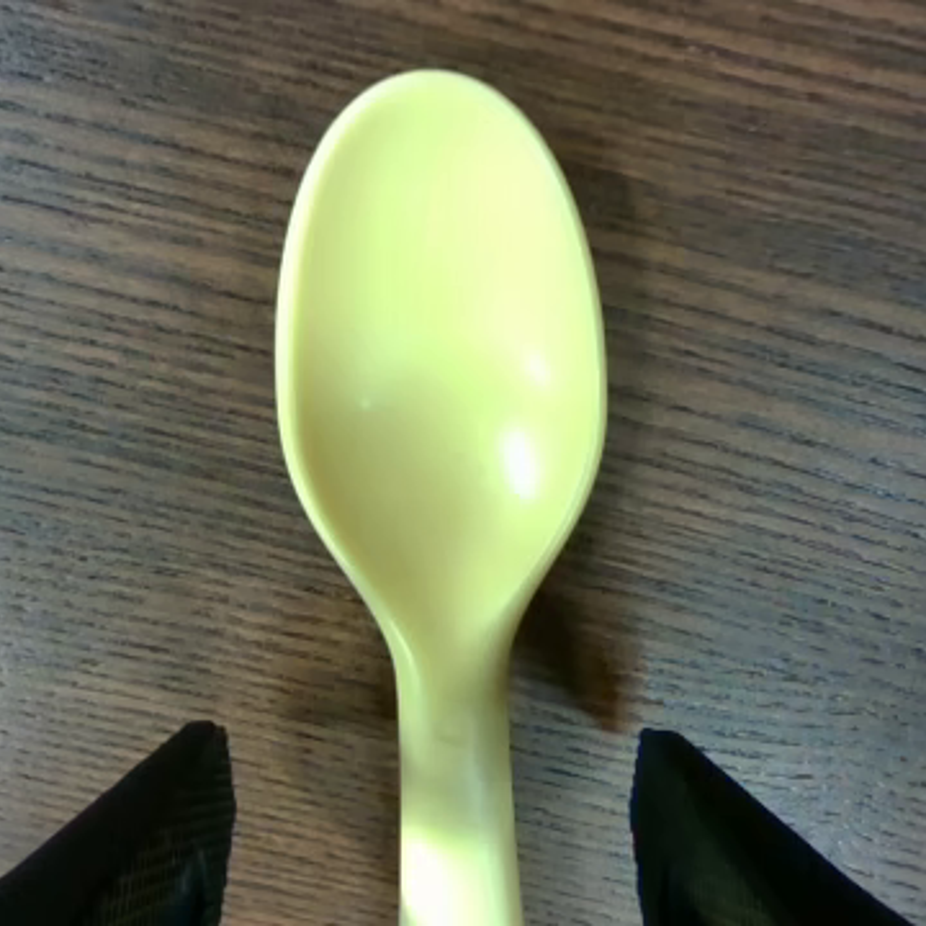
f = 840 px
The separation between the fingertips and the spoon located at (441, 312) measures 51 mm.
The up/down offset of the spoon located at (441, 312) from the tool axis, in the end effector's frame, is 50 mm up.
